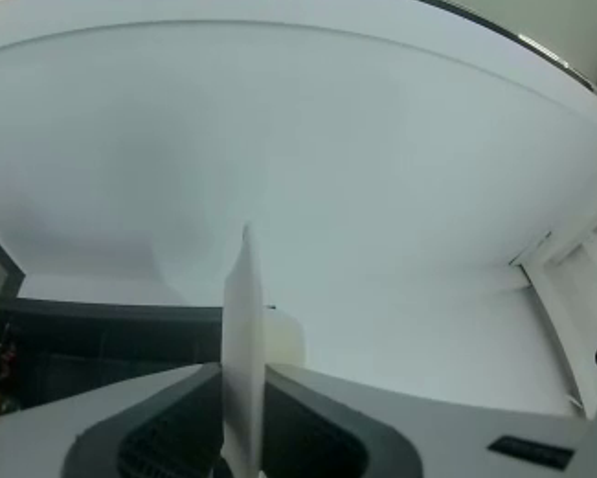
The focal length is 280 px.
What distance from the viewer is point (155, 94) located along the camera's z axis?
1.517ft

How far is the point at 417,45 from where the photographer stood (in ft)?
1.663

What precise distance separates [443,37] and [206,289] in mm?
1039

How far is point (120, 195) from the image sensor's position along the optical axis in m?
0.624

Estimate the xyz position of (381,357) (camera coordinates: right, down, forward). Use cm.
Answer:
(33.9, 46.7, 107.4)

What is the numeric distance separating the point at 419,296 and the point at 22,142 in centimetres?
155.2

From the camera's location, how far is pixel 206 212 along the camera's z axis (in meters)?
0.746

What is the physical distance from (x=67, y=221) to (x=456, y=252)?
154.8cm

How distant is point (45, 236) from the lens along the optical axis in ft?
2.151

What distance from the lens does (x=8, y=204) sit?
0.527 metres

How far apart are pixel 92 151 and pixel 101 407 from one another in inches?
26.00

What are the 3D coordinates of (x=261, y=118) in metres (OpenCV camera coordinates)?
(-0.073, -0.262, 0.569)

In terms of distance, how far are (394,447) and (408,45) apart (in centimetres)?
66.6

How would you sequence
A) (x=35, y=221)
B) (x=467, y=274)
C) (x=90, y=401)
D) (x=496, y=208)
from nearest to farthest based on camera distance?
1. (x=90, y=401)
2. (x=35, y=221)
3. (x=496, y=208)
4. (x=467, y=274)

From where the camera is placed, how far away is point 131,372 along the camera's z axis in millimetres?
644

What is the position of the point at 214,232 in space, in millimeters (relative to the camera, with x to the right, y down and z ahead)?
(-256, -19, 816)

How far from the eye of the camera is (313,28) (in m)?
0.447

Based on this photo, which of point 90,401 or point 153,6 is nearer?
point 90,401

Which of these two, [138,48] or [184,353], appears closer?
[138,48]

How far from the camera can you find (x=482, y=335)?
1.306 metres

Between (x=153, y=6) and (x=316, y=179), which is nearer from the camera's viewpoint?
(x=153, y=6)

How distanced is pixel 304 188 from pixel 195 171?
294 millimetres

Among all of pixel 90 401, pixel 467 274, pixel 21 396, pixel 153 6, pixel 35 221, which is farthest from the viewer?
pixel 467 274
